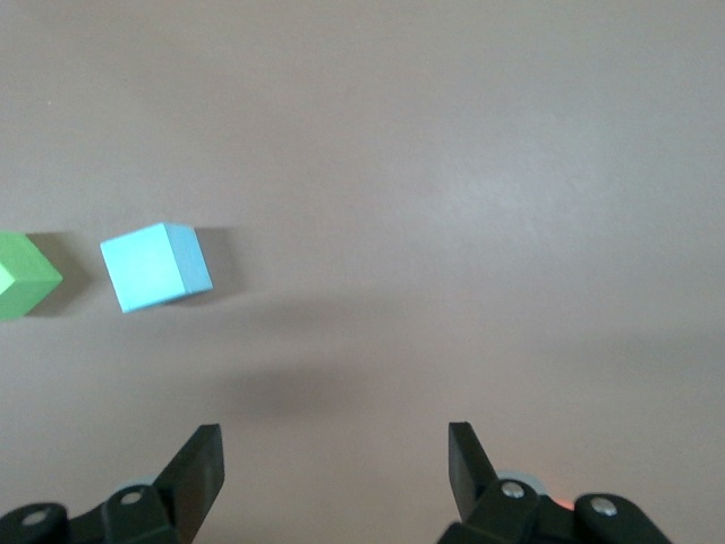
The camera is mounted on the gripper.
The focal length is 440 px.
What's farther from the viewpoint: pixel [350, 171] or pixel [478, 456]?
Pixel [350, 171]
how far pixel [625, 202] from pixel [138, 162]
Around 0.447 m
Would you say pixel [409, 138] sits under 0.5 m away from the camera?
Yes
How far is it from pixel [350, 171] over to pixel [607, 193]?
Around 0.229 m
distance from camera to pixel [607, 193]?
Around 0.384 m
If you measured straight from pixel [478, 456] to pixel [43, 319] with a ruler, what would you get?
Around 0.462 m
I'd like the distance from the camera to pixel [625, 202].
Around 0.384 m
What depth does the camera see pixel [138, 162] at?
Around 0.412 m
